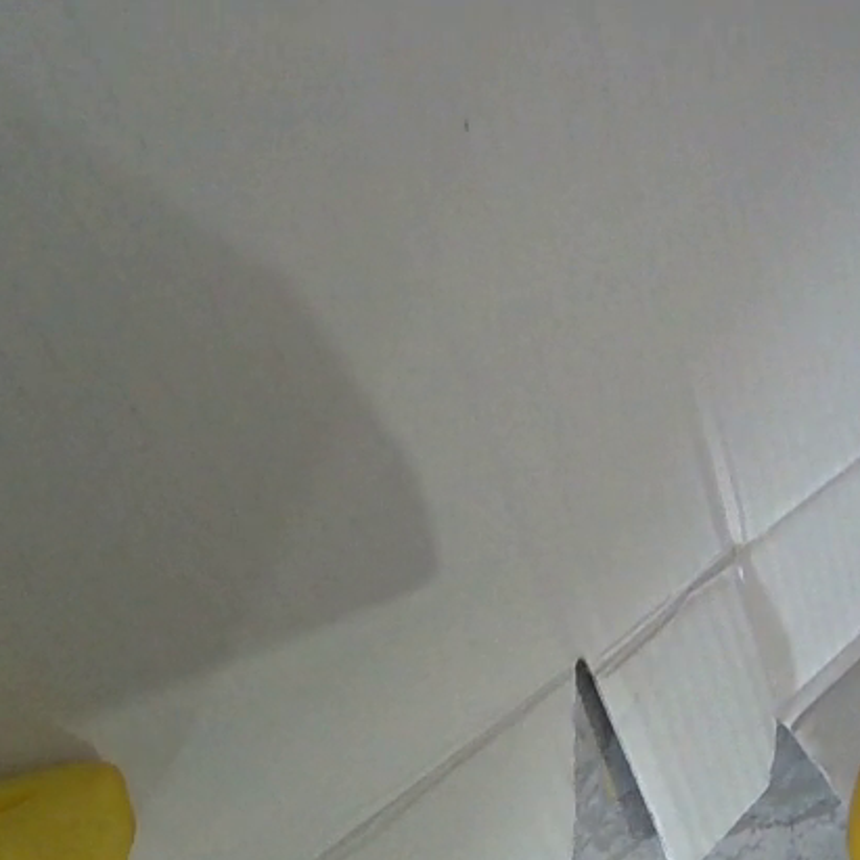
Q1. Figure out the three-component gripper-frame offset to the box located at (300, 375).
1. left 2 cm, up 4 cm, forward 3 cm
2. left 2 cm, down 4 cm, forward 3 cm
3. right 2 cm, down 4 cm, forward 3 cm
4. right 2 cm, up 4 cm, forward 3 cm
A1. 1

